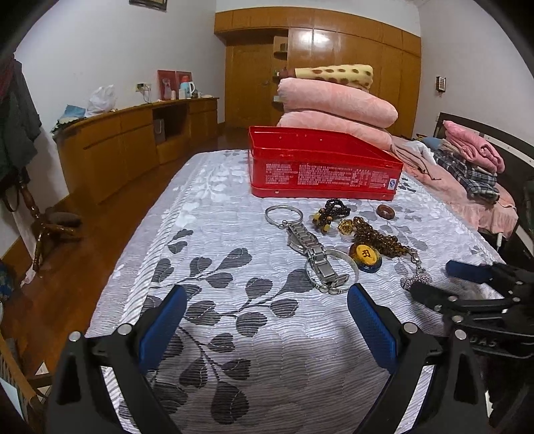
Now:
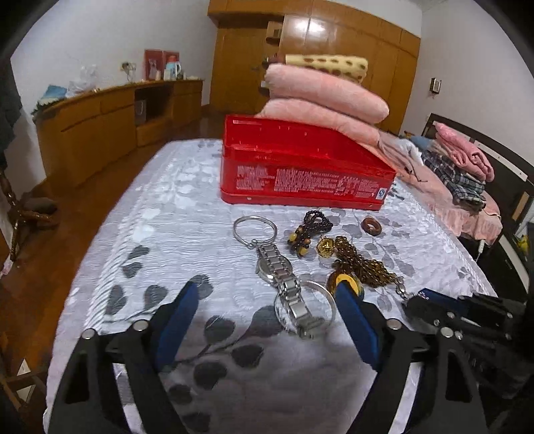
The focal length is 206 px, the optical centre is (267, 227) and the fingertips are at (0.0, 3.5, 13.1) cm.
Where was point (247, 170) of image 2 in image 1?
[273, 166]
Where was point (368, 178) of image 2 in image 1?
[378, 170]
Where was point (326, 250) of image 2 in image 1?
[346, 227]
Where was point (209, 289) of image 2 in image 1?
[248, 258]
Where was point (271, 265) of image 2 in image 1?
[300, 237]
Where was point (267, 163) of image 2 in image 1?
[290, 160]
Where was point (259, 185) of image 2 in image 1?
[285, 179]
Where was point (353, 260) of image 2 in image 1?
[370, 234]
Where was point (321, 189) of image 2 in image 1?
[338, 181]
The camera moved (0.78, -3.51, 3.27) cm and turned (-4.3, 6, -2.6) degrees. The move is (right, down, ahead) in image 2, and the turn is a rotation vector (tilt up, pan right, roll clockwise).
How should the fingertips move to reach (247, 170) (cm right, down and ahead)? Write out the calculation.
In image 1: (273, 166)
Lens distortion: small
Without the rotation = (273, 166) rotated by (4.3, -6, 2.6) degrees = (254, 148)
Shift in y = 148 - 170 = -22 px
Pixels from centre = 148 - 227 = -79 px
Depth = (focal length * move down - pixels from centre * move ahead) / shift = (206 * (-3.51) - (-79) * 3.27) / (-22) = (-723.06 - (-258.33)) / (-22) = -464.73 / (-22) = 21.1 cm
Right of the camera ~ -2.1 cm
Down from the camera ~ -6.1 cm
From the fingertips = (right, down, depth) - fingertips = (-2.1, -6.1, 21.1) - (0.0, 3.5, 13.1) = (-2.1, -9.6, 8.0) cm
Between the fingers? no
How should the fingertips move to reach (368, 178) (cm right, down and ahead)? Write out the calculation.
In image 1: (378, 170)
Lens distortion: too large to triangulate
Depth ~ 24.8 cm
Right of the camera ~ 13.6 cm
Down from the camera ~ -6.6 cm
From the fingertips = (right, down, depth) - fingertips = (13.6, -6.6, 24.8) - (0.0, 3.5, 13.1) = (13.6, -10.1, 11.7) cm
Between the fingers? no
